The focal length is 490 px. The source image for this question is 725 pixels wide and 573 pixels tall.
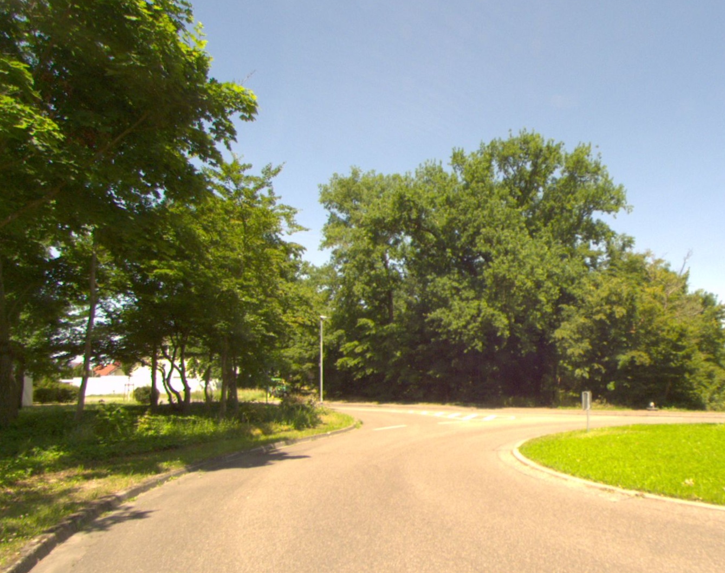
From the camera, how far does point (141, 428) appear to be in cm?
1420

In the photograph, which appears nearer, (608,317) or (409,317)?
(608,317)

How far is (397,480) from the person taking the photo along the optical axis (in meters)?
8.01

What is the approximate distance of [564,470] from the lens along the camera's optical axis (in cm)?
737

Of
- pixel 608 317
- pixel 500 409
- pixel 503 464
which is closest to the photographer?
pixel 503 464

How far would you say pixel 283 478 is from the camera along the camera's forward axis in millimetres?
9025

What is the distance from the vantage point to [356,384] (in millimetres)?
41095

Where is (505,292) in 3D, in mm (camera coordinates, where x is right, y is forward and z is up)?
(8395, 28303, -145)

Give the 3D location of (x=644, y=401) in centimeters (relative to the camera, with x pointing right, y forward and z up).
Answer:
(1572, 2431, -610)

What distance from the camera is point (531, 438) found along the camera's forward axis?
520 inches

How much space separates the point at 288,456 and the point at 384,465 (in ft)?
10.2

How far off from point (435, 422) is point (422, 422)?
2.05 ft

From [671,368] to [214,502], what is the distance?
79.6 ft

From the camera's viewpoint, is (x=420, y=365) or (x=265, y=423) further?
(x=420, y=365)

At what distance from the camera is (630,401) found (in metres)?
24.9

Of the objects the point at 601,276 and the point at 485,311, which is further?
the point at 601,276

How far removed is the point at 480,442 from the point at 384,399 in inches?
995

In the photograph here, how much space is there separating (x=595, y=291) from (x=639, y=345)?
4.81m

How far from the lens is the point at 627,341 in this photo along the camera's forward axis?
24.6 m

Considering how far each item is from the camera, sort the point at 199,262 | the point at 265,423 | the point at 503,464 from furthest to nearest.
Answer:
the point at 265,423 → the point at 199,262 → the point at 503,464

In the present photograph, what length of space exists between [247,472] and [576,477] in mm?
6366

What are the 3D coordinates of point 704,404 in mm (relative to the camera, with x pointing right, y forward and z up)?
(18641, 22938, -6072)

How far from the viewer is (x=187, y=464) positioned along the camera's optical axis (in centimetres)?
1034
